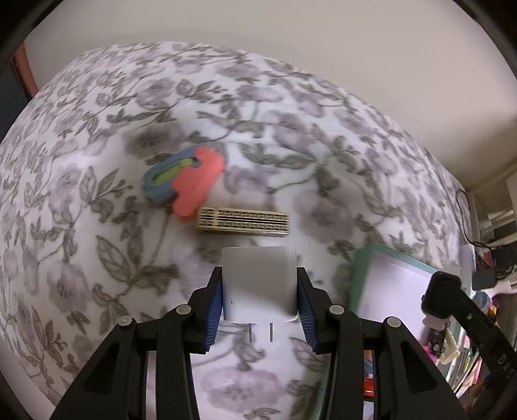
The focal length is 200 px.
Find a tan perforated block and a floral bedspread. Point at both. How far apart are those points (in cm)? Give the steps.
Tan perforated block: at (242, 222), depth ≈ 16.9 cm
Floral bedspread: at (96, 226), depth ≈ 15.3 cm
Difference across the image ≈ 15.1 cm
Depth difference = 16.9 - 15.3 = 1.6 cm
Distance = √(difference across the image² + depth difference²) = √(15.1² + 1.6²) = 15.2 cm
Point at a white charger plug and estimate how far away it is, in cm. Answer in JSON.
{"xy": [258, 277], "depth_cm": 10.1}
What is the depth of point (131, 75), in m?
0.224
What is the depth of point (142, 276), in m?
0.151
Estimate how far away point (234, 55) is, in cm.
27.5
